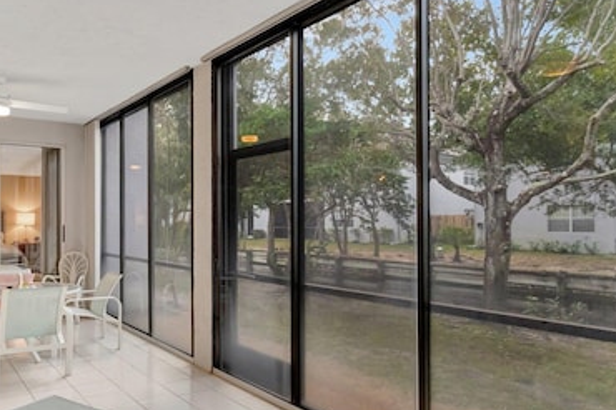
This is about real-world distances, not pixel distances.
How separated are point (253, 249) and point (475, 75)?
81.5 inches

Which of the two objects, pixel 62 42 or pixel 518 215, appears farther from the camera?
pixel 62 42

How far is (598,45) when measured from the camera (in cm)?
218

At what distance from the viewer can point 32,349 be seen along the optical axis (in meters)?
3.64

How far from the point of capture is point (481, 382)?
2447mm

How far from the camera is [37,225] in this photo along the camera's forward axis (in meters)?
7.07

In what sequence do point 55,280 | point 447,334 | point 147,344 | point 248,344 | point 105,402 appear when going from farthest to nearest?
point 55,280 > point 147,344 > point 248,344 > point 105,402 > point 447,334

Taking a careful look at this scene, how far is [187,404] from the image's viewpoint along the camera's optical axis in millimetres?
3427

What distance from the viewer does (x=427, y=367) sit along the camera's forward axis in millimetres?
2639

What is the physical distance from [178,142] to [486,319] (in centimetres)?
356

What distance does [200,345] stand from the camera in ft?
14.2

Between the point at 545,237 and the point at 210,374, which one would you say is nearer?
the point at 545,237

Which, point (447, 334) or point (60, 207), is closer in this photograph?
point (447, 334)

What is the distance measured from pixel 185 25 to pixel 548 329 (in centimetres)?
301

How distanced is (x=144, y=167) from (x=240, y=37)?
236 centimetres

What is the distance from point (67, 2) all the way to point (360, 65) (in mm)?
1973

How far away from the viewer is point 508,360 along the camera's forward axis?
2357 mm

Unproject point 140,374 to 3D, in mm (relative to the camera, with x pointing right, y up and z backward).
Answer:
(-1491, -1504, -4035)

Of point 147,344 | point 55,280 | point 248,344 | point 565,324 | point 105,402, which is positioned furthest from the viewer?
point 55,280

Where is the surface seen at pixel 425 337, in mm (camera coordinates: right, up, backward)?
(592, -700, -2647)

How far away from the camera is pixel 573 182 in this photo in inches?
86.9

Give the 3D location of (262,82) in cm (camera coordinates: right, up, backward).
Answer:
(-39, 98, -391)

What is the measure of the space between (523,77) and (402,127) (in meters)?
0.65
